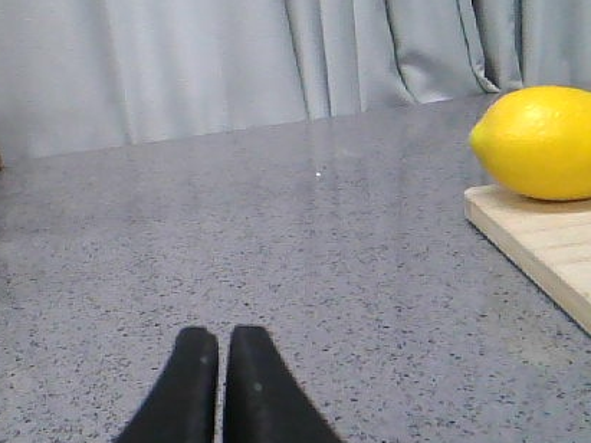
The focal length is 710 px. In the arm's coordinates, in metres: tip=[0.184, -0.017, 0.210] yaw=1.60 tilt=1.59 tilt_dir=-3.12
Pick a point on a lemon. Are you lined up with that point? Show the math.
Lemon: pixel (557, 143)
Where the gripper would land if it went straight down: below the image
Offset right in the image ≈ 0.172 m
Offset up in the image ≈ 0.257 m
Image right, in the arm's axes = (cos(yaw), sin(yaw)) = (cos(1.60), sin(1.60)) = (-0.029, 1.000)
Image up, in the arm's axes = (-sin(yaw), cos(yaw)) = (-1.000, -0.029)
Move = offset right × image right + offset up × image up = 0.172 × (-0.029, 1.000) + 0.257 × (-1.000, -0.029) = (-0.262, 0.165) m
Goal = tip + move = (0.184, -0.017) + (-0.262, 0.165) = (-0.078, 0.148) m
Distance to move = √((-0.262)² + 0.165²) = 0.310 m
Lined up (within 0.02 m)? 0.310 ≥ 0.02, so no
